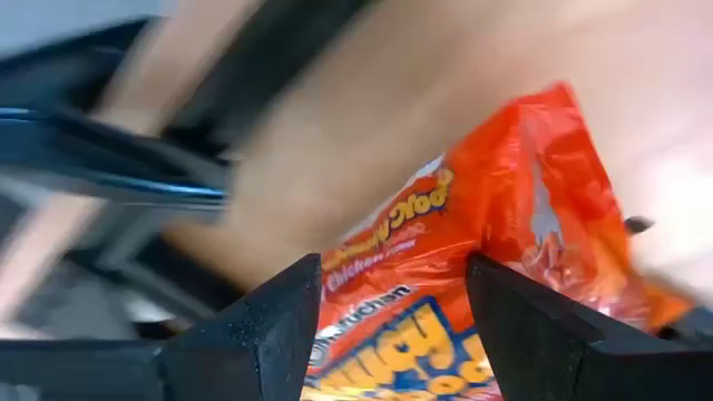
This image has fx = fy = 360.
Give the depth of the point at (428, 22) relative to the camera. In inches, please. -> 3.9
From the camera's point of view, is the red-orange packet at (475, 201) more than 2 inches away? Answer yes or no. -> Yes
From this vantage point, how far off is the point at (436, 374)? In inches, please. -> 4.5
Tell me the distance between the red-orange packet at (475, 201) and the point at (628, 35). In inches, please. -> 2.5
How far off is the point at (660, 152) from whoever took this picture? In inches, please. -> 4.6
For this image, is the camera closer to the point at (329, 26) or not, when compared with the point at (301, 226)? Answer yes or no. -> Yes
Depth reading at the point at (628, 35)? In inches, please. -> 3.9
Tell me how far into the scene the point at (448, 203) sits, measured from the camera. In inches, please. -> 4.0
